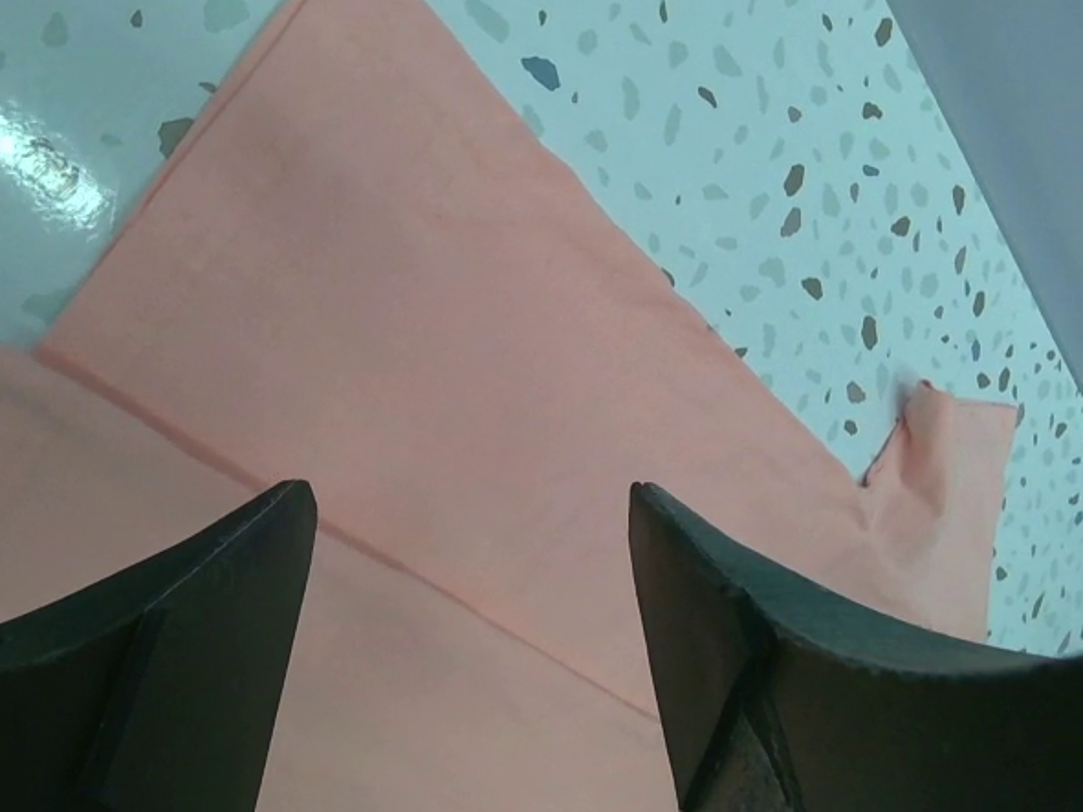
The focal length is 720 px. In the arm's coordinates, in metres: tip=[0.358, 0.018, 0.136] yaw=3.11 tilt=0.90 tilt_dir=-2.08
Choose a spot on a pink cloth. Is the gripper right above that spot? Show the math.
Pink cloth: at (372, 299)
Where the gripper would land: (304, 422)
Error right in the picture ~ 0.026 m
Error up in the picture ~ 0.044 m
Picture right, in the arm's axes = (cos(yaw), sin(yaw)) = (cos(3.11), sin(3.11)) = (-1.000, 0.032)
Picture up, in the arm's axes = (-sin(yaw), cos(yaw)) = (-0.032, -1.000)
Move = error right * picture right + error up * picture up = 0.026 * (-1.000, 0.032) + 0.044 * (-0.032, -1.000) = (-0.027, -0.043) m
New position = tip + move = (0.358, 0.018) + (-0.027, -0.043) = (0.331, -0.025) m
Length of the move = sqrt((-0.027)**2 + (-0.043)**2) = 0.051 m
Lined up (within 0.02 m)? 0.051 >= 0.02, so no
